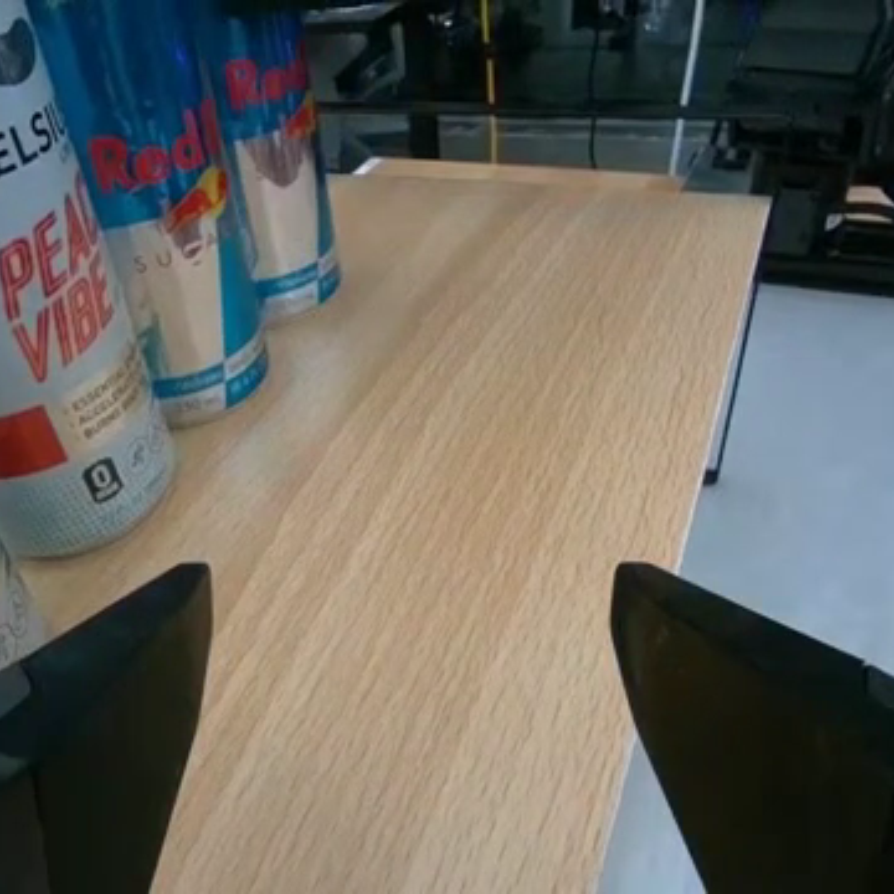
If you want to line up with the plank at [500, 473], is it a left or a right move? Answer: right
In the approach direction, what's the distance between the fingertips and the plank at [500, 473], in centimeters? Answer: Around 10 cm forward.
